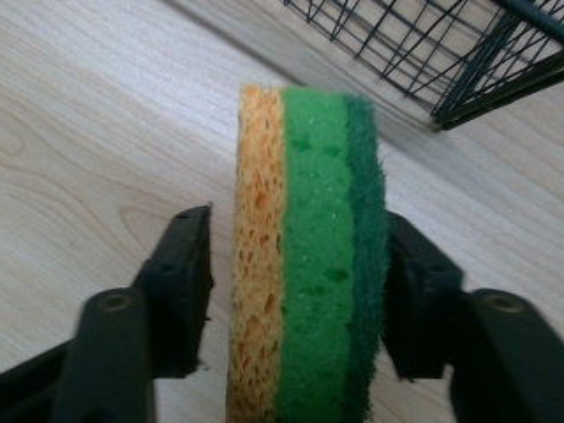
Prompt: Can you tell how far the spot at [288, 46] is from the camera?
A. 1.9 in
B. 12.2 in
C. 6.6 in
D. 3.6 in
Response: C.

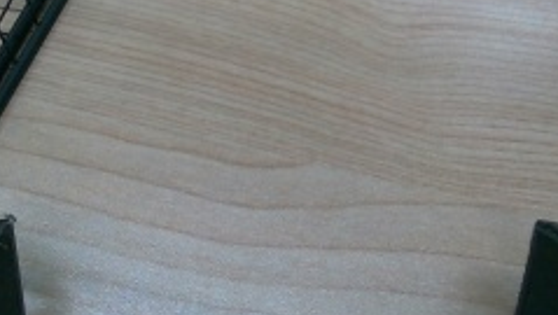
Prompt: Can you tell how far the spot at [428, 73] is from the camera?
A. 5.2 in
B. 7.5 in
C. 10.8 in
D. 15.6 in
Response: A.

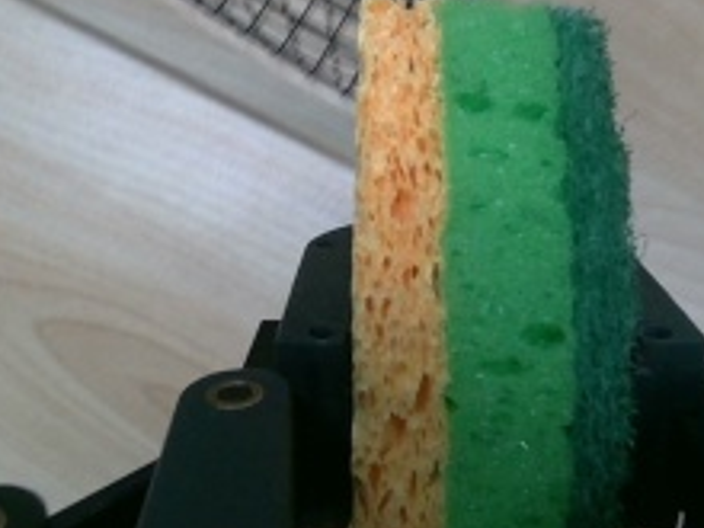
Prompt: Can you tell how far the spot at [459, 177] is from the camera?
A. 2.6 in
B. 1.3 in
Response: A.

